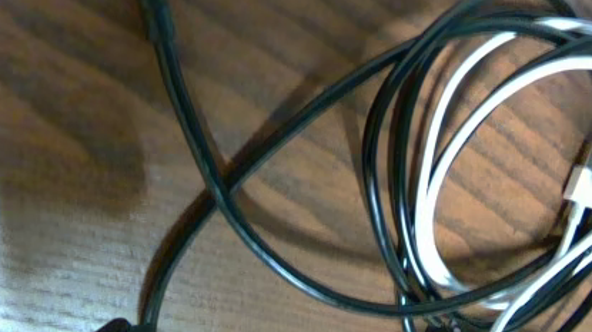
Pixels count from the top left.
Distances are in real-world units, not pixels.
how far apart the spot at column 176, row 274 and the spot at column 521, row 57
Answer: That's roughly 137mm.
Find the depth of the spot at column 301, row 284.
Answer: The camera is 138mm from the spot at column 301, row 284.
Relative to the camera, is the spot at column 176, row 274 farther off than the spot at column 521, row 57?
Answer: no
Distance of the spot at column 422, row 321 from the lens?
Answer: The depth is 170mm.
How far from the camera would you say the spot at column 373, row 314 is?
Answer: Estimated at 151mm.
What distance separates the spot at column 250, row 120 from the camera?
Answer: 127mm or so.
